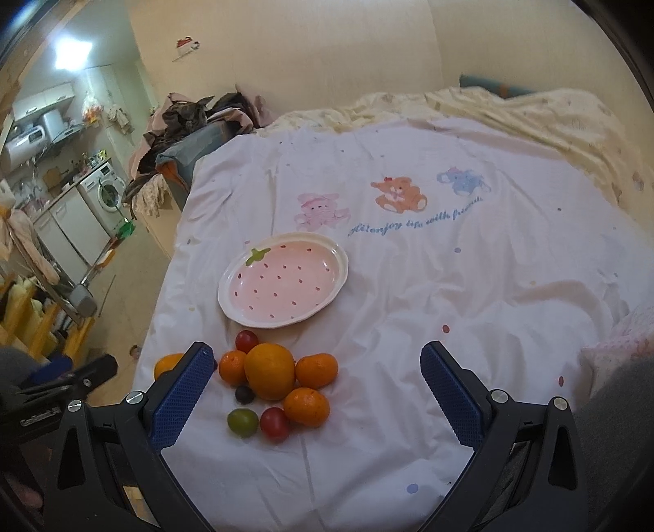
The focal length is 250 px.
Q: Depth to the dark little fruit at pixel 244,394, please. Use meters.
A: 0.250 m
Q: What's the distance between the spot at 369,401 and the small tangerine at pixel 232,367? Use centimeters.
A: 15.5 cm
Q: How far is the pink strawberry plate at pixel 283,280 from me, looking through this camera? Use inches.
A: 15.6 in
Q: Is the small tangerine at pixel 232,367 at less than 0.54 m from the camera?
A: Yes
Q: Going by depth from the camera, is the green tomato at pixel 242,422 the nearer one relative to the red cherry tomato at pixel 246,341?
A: Yes
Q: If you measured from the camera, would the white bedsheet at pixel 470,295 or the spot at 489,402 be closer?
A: The spot at 489,402
